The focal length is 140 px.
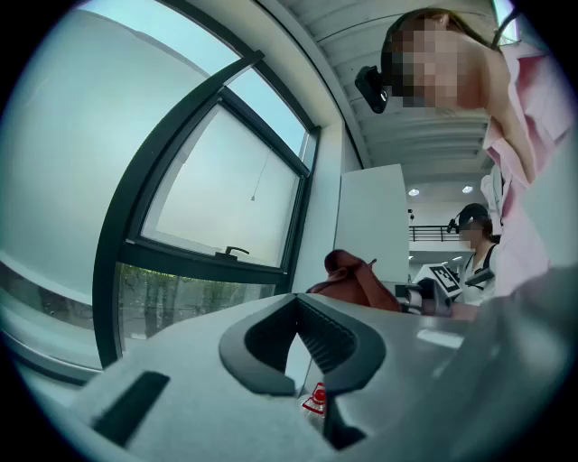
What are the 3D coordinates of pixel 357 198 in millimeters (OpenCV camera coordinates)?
(448, -209, 871)

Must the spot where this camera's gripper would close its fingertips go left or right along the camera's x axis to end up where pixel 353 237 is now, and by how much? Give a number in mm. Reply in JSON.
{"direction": "right", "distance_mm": 376}

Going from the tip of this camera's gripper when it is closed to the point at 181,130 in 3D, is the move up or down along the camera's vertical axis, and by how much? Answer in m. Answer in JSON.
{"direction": "up", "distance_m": 0.463}

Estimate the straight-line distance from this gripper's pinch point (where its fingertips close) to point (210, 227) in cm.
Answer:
64.8

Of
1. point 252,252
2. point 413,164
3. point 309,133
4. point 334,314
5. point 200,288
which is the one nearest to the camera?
point 334,314

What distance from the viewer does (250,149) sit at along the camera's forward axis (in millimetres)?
777

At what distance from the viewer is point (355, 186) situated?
2.970 ft

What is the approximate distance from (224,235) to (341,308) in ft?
2.31

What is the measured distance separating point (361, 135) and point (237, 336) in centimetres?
216.7

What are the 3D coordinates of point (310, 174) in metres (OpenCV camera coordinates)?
(0.160, -0.474, 1.124)

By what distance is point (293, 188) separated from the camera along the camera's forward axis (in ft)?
3.56

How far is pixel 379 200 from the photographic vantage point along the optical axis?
78.6 cm

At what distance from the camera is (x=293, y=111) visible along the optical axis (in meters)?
1.14

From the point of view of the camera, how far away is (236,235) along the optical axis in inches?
28.49

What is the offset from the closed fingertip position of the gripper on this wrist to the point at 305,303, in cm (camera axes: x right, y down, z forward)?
(0.2, 0.1, -1.9)

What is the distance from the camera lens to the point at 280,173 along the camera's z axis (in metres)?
0.99

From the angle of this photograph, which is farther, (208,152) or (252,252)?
(252,252)

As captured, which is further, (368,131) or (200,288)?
(368,131)

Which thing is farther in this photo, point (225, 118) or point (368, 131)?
point (368, 131)

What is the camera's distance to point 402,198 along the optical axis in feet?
2.34

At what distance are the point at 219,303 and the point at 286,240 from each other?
0.58 m

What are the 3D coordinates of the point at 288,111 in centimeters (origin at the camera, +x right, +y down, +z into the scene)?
(-3.1, -118.4, 111.6)

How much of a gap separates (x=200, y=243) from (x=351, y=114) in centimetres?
192.8

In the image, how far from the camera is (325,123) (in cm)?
128.4

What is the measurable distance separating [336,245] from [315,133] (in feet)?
3.93

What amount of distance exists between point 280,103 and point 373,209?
1263 millimetres

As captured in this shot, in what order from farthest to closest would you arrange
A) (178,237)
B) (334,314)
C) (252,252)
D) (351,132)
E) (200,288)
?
(351,132)
(252,252)
(200,288)
(178,237)
(334,314)
